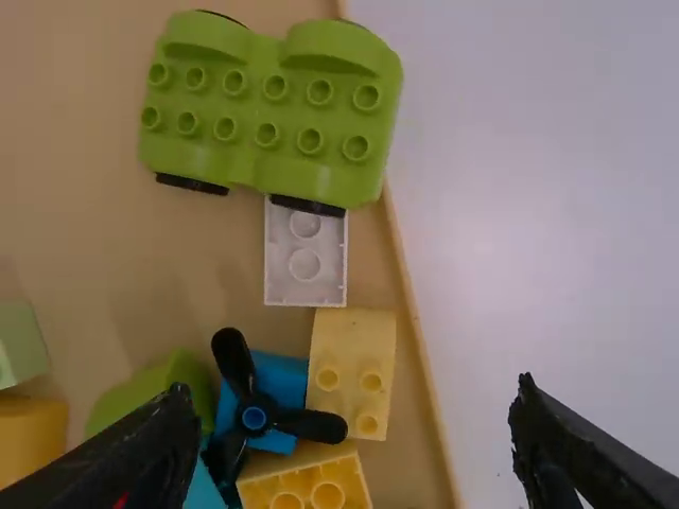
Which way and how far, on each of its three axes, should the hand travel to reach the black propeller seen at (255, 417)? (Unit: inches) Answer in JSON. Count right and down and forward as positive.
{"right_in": -1.4, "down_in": 1.8, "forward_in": 1.6}
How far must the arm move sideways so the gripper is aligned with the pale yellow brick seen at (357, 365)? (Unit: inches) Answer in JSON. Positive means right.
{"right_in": 0.1}
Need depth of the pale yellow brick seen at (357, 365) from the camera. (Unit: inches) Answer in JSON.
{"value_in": 6.1}
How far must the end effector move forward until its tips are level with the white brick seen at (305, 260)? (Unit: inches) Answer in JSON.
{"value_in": 3.0}
